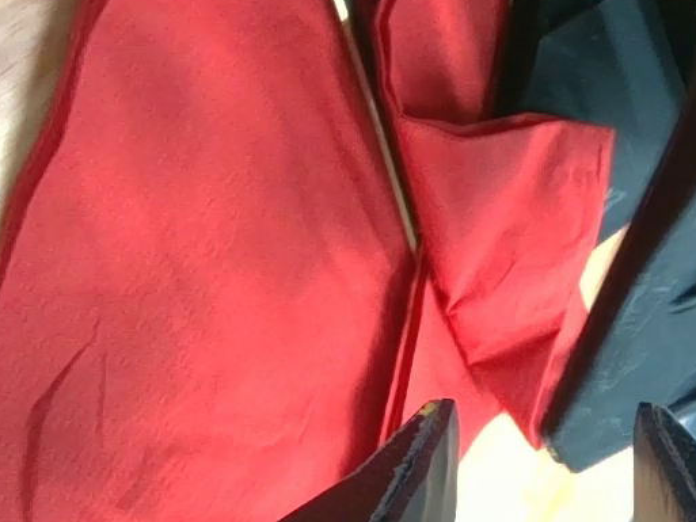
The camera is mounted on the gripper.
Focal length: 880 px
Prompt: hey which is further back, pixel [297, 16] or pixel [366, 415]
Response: pixel [366, 415]

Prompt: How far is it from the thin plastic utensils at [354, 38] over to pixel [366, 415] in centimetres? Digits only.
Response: 8.4

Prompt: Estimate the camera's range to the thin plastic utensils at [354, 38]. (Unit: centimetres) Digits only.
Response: 18.3

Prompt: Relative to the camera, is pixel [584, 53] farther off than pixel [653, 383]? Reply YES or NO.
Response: YES

